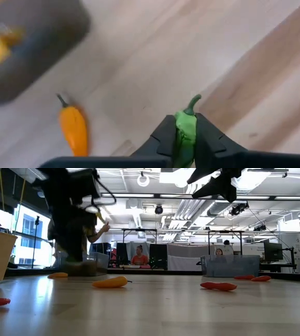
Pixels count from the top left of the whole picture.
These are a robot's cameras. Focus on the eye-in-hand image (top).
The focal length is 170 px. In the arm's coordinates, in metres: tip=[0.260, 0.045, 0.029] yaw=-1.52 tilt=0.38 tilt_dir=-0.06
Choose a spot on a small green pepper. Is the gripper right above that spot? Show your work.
Small green pepper: pixel (185, 131)
Spot straight below the gripper: (175, 116)
Offset right in the picture ≈ -0.002 m
Offset up in the picture ≈ -0.001 m
Picture right, in the arm's axes = (cos(yaw), sin(yaw)) = (cos(-1.52), sin(-1.52)) = (0.051, -0.999)
Picture up, in the arm's axes = (-sin(yaw), cos(yaw)) = (0.999, 0.051)
Move = offset right × picture right + offset up × picture up = -0.002 × (0.051, -0.999) + (-0.001) × (0.999, 0.051) = (-0.001, 0.002) m
Goal = tip + move = (0.260, 0.045) + (-0.001, 0.002) = (0.259, 0.047) m
Distance to move = √((-0.001)² + 0.002²) = 0.002 m
Lined up (within 0.02 m)? 0.002 < 0.02, so yes
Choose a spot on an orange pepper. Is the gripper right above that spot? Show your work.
Orange pepper: pixel (73, 128)
Spot straight below the gripper: (175, 116)
Offset right in the picture ≈ -0.088 m
Offset up in the picture ≈ -0.010 m
Picture right, in the arm's axes = (cos(yaw), sin(yaw)) = (cos(-1.52), sin(-1.52)) = (0.051, -0.999)
Picture up, in the arm's axes = (-sin(yaw), cos(yaw)) = (0.999, 0.051)
Move = offset right × picture right + offset up × picture up = -0.088 × (0.051, -0.999) + (-0.010) × (0.999, 0.051) = (-0.014, 0.087) m
Goal = tip + move = (0.260, 0.045) + (-0.014, 0.087) = (0.246, 0.132) m
Distance to move = √((-0.014)² + 0.087²) = 0.088 m
Lined up (within 0.02 m)? 0.088 ≥ 0.02, so no
